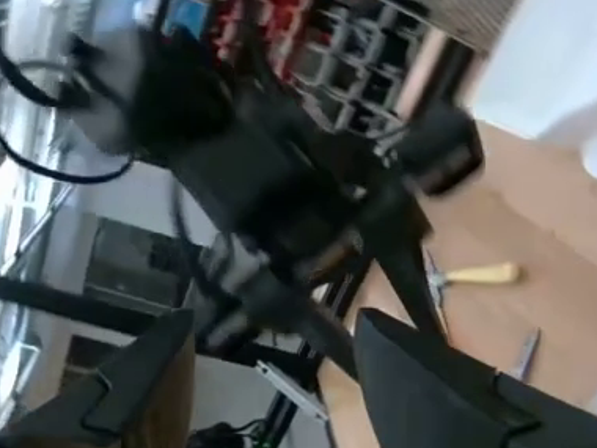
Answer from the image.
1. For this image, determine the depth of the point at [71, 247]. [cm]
480
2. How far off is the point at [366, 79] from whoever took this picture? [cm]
239
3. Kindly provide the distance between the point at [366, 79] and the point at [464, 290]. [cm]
192
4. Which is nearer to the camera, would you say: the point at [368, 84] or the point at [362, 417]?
point at [362, 417]
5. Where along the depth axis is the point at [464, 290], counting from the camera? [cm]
62
